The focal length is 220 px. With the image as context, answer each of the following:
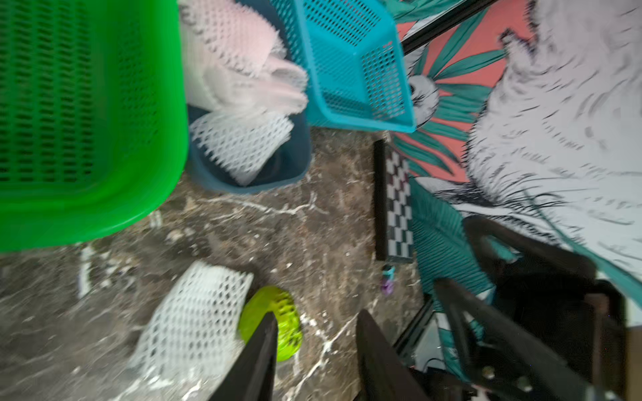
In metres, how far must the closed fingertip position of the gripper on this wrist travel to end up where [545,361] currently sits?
0.13

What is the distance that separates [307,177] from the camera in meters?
0.40

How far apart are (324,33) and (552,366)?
1.816 ft

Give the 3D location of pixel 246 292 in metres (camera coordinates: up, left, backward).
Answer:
(-0.110, 0.083, -0.271)

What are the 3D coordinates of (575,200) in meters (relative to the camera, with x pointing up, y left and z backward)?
(-0.013, -0.568, -0.491)

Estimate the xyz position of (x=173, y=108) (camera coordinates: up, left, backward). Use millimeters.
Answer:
(61, 107, -170)

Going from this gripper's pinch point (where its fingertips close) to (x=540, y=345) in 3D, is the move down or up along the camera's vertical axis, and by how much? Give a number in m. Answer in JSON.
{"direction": "down", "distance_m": 0.027}

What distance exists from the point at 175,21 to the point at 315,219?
11.80 inches

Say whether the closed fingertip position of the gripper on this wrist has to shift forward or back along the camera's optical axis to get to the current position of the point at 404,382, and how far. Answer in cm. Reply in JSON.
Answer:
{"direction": "back", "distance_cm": 3.5}

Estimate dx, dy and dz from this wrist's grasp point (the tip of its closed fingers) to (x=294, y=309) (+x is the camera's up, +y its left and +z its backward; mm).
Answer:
(-76, 25, -169)

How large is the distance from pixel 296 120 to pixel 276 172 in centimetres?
7.7

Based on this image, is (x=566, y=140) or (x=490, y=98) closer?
(x=566, y=140)

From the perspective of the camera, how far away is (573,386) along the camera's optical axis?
11.4cm

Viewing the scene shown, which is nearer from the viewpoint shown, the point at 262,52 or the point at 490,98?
the point at 262,52

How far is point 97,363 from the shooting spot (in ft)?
0.62

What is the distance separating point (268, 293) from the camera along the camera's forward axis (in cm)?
26.8

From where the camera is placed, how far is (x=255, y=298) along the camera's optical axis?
0.881 ft

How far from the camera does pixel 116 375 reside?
0.20 meters

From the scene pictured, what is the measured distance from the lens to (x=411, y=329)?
1.924ft

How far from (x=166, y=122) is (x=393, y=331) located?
0.58m

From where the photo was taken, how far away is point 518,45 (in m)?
0.53

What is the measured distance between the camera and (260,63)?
225 mm

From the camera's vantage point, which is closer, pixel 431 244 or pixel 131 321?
pixel 131 321

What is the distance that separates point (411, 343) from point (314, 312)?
1.182 ft

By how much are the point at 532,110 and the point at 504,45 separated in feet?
0.54

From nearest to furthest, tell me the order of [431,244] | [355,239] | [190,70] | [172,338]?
[190,70], [172,338], [355,239], [431,244]

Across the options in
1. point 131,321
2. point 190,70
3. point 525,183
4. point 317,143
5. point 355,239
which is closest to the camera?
point 190,70
